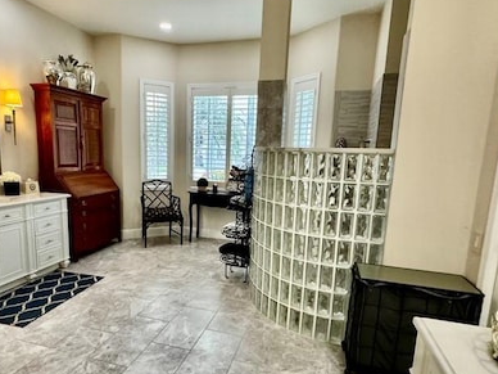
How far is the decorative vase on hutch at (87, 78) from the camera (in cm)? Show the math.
Edge pixels: (86, 64), (86, 93)
Real span: about 36.7 cm
Span in pixels = 93 - 64 = 29 px
Focal length: about 330 px
Distance from the camera = focal length * real span / span in pixels = 330 * 36.7 / 29 = 417.6 cm
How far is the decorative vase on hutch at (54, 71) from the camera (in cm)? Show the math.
Edge pixels: (53, 60), (53, 85)
Real span: about 28.2 cm
Span in pixels = 85 - 60 = 25 px
Distance from the camera = focal length * real span / span in pixels = 330 * 28.2 / 25 = 372.2 cm
